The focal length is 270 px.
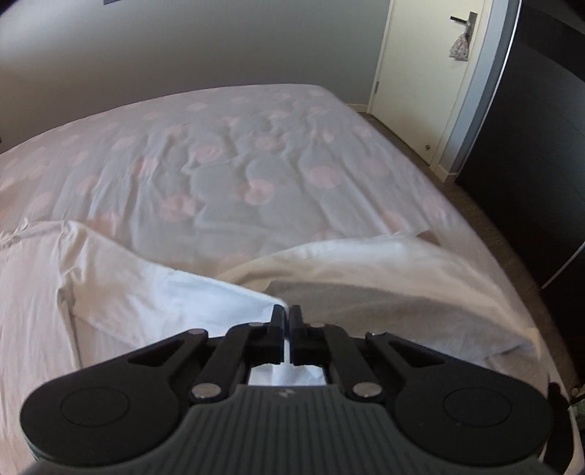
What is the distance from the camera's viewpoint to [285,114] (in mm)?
764

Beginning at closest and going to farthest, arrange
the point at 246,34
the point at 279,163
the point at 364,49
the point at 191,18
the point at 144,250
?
the point at 144,250, the point at 279,163, the point at 191,18, the point at 246,34, the point at 364,49

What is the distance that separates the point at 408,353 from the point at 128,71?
6.200 ft

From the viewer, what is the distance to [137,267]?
0.38 m

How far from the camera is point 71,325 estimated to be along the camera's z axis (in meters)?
0.29

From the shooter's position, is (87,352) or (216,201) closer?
(87,352)

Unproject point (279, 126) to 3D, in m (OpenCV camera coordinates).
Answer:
(-0.025, -0.322, 0.707)

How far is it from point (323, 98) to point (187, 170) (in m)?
0.63

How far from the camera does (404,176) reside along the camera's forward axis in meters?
0.61

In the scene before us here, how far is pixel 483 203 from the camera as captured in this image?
1.39 meters

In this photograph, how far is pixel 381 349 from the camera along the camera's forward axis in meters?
0.07

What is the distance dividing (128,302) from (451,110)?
6.144 ft

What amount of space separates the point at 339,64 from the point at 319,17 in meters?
0.42

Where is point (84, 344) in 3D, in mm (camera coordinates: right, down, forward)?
(-288, 144, 284)

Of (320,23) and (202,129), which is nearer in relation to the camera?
(202,129)

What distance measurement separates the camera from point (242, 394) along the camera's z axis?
5.3 cm

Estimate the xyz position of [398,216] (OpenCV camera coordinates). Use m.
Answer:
(0.217, -0.052, 0.509)

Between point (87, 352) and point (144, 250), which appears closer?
point (87, 352)

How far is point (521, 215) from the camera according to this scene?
3.676ft

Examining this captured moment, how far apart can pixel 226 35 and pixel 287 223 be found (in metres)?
1.56

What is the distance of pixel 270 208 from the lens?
0.48 m

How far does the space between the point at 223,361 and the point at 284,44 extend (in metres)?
1.95

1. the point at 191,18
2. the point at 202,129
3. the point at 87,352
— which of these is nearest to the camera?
the point at 87,352
